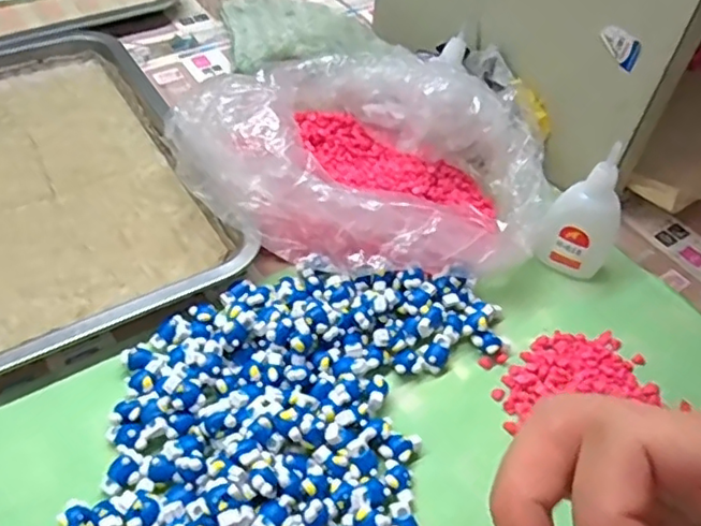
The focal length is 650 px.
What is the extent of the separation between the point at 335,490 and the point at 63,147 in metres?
0.328

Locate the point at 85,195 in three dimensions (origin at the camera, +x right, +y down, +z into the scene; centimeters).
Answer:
(-18.3, -4.6, 44.8)

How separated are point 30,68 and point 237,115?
0.262 meters

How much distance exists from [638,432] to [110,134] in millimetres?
445

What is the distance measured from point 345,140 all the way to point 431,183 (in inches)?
3.39

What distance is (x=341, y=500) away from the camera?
0.307m

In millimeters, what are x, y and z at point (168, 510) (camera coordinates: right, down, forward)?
(-82, 112, 293)

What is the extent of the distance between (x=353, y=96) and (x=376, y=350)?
0.694ft

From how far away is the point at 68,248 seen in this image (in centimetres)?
41.5

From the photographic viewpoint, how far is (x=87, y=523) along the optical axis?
292 millimetres

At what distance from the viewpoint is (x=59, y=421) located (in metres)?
0.335

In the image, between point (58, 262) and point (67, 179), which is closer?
point (58, 262)

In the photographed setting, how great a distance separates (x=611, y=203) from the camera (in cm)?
39.8

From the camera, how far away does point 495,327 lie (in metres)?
0.400

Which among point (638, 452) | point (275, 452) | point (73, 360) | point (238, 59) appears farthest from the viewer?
point (238, 59)

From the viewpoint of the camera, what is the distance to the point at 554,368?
36.7cm

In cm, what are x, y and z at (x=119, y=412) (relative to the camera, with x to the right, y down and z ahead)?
(-11.8, 7.6, 33.1)

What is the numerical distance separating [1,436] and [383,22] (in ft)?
1.569

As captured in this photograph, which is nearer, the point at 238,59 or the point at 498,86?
the point at 498,86

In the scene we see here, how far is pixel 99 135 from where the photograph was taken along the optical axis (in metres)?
0.494

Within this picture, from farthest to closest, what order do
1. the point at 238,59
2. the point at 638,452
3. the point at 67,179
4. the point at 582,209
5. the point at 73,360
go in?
the point at 238,59 > the point at 67,179 > the point at 582,209 > the point at 73,360 > the point at 638,452

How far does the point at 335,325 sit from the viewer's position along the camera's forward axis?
36.5cm

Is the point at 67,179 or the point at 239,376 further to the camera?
the point at 67,179
